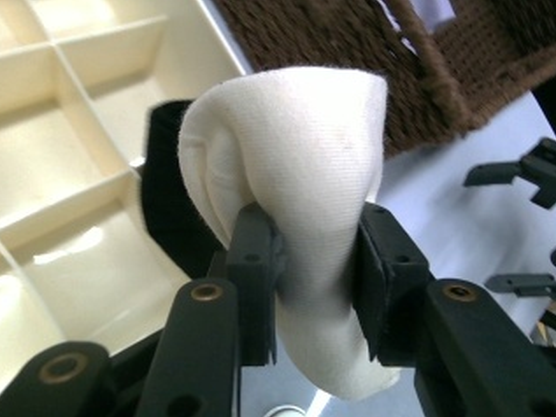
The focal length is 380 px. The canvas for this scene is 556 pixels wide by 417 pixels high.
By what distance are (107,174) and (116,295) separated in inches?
2.48

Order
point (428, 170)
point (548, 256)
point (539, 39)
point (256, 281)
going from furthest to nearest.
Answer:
1. point (539, 39)
2. point (548, 256)
3. point (428, 170)
4. point (256, 281)

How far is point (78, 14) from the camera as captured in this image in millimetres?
218

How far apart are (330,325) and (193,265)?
8.3 centimetres

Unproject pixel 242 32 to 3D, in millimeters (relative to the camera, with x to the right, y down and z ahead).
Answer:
(-24, -122, 262)

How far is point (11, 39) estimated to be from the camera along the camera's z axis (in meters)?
0.198

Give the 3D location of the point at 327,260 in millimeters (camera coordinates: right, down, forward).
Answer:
(11, 12, 88)

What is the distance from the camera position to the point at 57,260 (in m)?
0.184

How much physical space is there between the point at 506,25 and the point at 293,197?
52.6 cm

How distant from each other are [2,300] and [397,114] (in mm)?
212

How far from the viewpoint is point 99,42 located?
0.180 metres

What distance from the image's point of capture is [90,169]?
0.664ft

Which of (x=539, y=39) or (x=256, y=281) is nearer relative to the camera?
(x=256, y=281)

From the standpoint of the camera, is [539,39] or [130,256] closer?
[130,256]

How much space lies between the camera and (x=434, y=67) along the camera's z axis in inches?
6.96

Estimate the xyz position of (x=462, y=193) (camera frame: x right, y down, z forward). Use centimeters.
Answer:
(17.4, -1.4, 35.9)

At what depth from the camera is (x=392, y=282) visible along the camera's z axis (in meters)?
0.072

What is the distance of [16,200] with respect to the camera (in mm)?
182

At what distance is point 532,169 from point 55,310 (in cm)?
33.7

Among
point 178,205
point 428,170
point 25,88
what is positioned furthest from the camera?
point 428,170

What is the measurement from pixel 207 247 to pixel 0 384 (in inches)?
4.25

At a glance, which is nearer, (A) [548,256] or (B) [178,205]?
(B) [178,205]

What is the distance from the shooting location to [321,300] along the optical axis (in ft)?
0.301
